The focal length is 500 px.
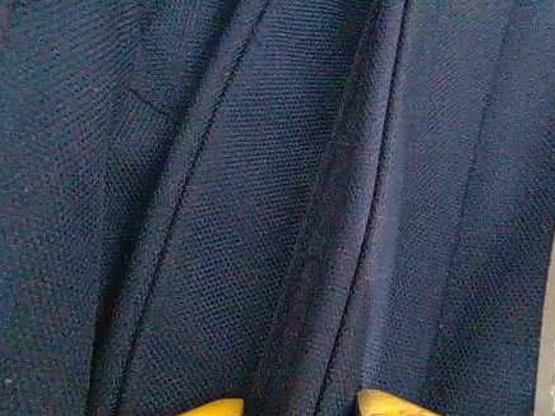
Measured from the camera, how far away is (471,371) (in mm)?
112

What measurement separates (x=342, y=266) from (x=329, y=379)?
21mm

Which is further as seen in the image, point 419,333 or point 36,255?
point 419,333

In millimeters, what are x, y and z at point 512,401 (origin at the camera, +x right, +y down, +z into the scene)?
(53, 43, 108)

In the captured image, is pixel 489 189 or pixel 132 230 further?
pixel 489 189

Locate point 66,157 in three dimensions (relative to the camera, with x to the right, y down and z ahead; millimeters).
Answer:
(-39, -9, 95)

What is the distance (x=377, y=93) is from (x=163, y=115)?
46mm

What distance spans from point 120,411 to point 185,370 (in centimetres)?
1.4

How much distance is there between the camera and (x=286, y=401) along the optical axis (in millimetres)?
85

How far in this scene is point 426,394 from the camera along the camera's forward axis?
0.112 m

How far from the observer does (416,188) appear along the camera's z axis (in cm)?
11.4

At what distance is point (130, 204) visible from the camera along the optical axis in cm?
10.4

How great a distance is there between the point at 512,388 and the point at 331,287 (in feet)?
0.173

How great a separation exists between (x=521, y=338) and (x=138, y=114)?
0.099 meters

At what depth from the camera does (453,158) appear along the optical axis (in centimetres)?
12.0

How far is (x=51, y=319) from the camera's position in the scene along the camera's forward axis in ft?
0.295

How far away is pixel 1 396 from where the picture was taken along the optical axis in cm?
8.5

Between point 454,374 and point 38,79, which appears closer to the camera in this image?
point 38,79

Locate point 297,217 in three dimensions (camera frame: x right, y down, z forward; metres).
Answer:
(0.005, 0.002, 0.114)

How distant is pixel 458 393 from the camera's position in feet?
0.362
